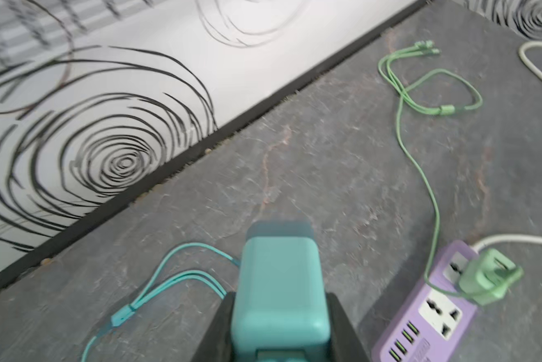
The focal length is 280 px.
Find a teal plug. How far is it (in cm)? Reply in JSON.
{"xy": [490, 274], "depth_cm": 25.9}
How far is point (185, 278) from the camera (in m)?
0.335
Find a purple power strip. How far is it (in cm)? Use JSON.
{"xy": [416, 344], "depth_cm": 27.4}
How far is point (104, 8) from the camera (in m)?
0.276
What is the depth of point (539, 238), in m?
0.346
